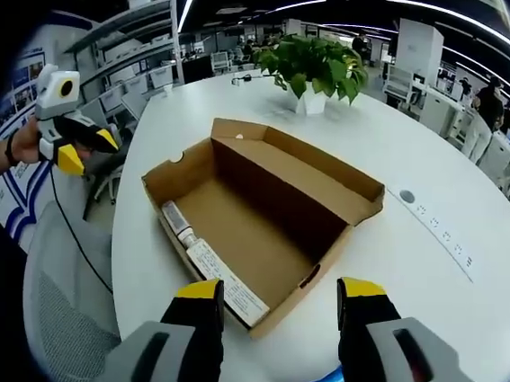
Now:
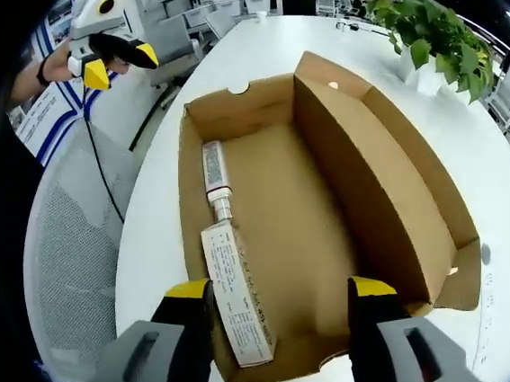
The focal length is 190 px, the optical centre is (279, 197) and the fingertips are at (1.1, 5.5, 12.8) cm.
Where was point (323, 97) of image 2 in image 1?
[236, 147]
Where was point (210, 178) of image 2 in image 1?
[176, 225]
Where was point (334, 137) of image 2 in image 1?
[252, 173]
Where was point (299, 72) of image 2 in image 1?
[214, 135]
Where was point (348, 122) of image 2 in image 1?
[259, 158]
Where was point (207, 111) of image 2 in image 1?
[159, 179]
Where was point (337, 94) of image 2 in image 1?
[244, 142]
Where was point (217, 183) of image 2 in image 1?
[182, 227]
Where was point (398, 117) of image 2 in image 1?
[294, 142]
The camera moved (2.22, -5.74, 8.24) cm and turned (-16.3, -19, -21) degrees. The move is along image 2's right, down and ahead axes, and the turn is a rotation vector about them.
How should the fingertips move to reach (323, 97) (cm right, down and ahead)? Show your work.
Match in image 1: (236, 147)
Lens distortion: too large to triangulate
Depth by eye ≈ 19.2 cm
Right of the camera ≈ 5.0 cm
Down from the camera ≈ -11.5 cm
Offset = (right, down, depth) - fingertips = (5.0, -11.5, 19.2) - (1.1, 5.5, 12.8) = (3.9, -17.0, 6.4) cm
Between the fingers? no
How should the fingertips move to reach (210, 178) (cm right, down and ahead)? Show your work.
Match in image 1: (176, 225)
Lens distortion: too large to triangulate
Depth by eye ≈ 21.3 cm
Right of the camera ≈ -8.1 cm
Down from the camera ≈ -2.3 cm
Offset = (right, down, depth) - fingertips = (-8.1, -2.3, 21.3) - (1.1, 5.5, 12.8) = (-9.2, -7.8, 8.5) cm
Between the fingers? no
